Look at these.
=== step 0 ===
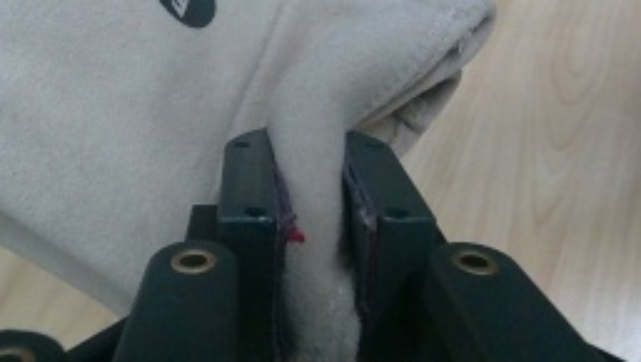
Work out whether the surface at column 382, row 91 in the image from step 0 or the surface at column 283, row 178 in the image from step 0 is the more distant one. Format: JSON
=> {"estimate": "surface at column 382, row 91 in the image from step 0"}
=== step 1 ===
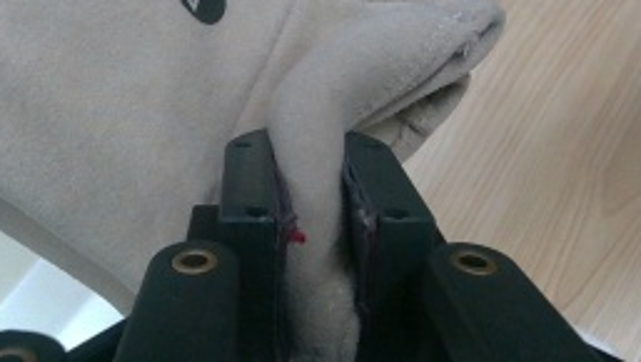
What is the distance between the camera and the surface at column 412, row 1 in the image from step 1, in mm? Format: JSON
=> {"estimate_mm": 144}
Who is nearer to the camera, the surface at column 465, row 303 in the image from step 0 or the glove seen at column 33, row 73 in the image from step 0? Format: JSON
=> {"estimate": "surface at column 465, row 303 in the image from step 0"}
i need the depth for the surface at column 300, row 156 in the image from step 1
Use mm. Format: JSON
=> {"estimate_mm": 99}
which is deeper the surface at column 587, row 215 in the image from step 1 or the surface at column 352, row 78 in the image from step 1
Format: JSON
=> {"estimate": "surface at column 587, row 215 in the image from step 1"}
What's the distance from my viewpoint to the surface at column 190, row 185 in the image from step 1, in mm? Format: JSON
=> {"estimate_mm": 111}
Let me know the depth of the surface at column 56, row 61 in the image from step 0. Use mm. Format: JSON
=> {"estimate_mm": 119}
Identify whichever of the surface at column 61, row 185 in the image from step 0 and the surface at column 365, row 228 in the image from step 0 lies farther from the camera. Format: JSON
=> {"estimate": "surface at column 61, row 185 in the image from step 0"}
